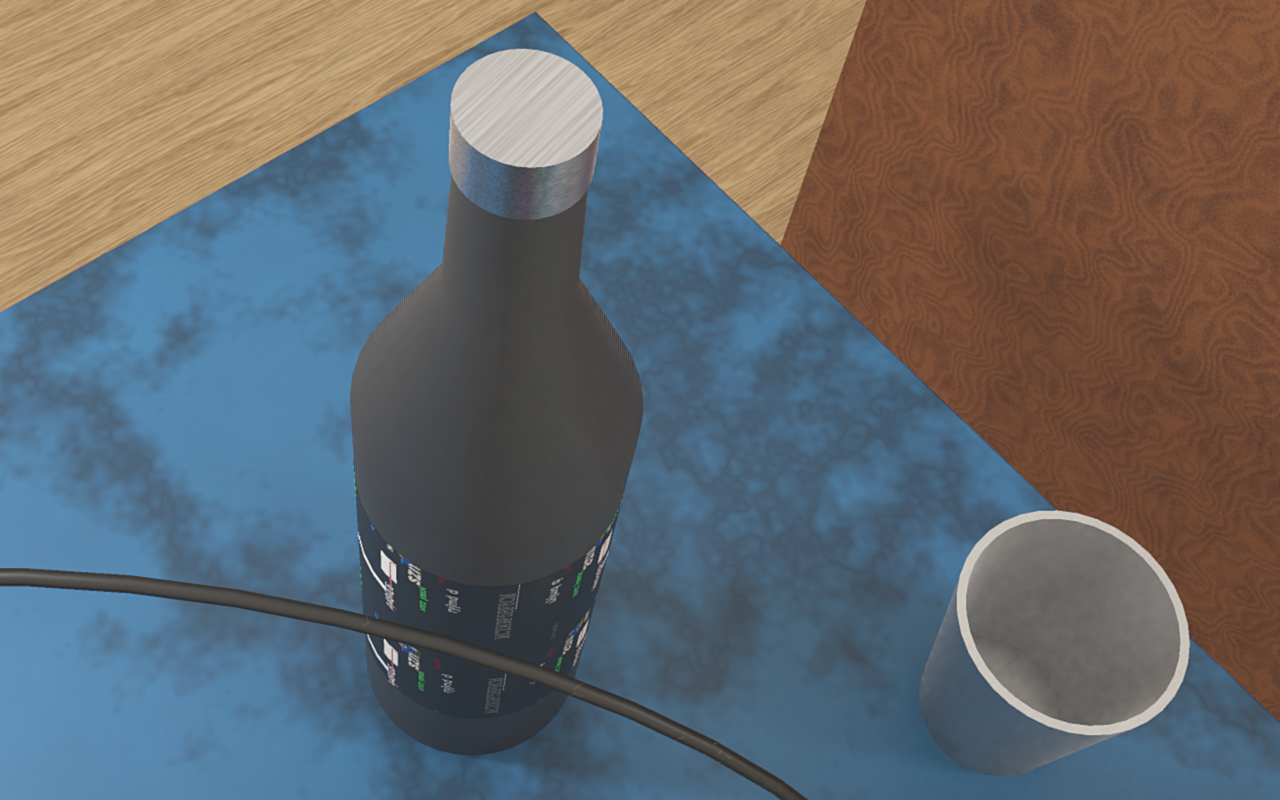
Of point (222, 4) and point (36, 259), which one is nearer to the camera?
point (36, 259)

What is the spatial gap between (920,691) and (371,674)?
0.200 m

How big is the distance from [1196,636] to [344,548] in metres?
0.743

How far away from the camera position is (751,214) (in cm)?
158.0

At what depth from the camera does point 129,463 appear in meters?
0.590

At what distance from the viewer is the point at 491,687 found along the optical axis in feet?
1.615

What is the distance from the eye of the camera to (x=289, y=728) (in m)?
0.548

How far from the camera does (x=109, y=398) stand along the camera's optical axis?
60.2 centimetres

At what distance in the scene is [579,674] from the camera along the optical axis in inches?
22.49

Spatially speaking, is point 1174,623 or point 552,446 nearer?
point 552,446

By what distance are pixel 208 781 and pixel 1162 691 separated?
31.7 centimetres

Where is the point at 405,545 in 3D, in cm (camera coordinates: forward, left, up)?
(41.6, 6.2, -3.8)

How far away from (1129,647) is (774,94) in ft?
3.907

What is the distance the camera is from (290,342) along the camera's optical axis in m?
0.624

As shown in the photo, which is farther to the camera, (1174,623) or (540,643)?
(1174,623)

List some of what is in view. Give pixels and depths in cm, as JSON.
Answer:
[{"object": "cup", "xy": [1051, 644], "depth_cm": 58.2}]

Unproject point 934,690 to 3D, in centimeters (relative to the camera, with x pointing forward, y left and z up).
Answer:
(55.5, -10.3, -10.2)

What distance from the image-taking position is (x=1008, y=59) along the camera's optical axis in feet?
3.113
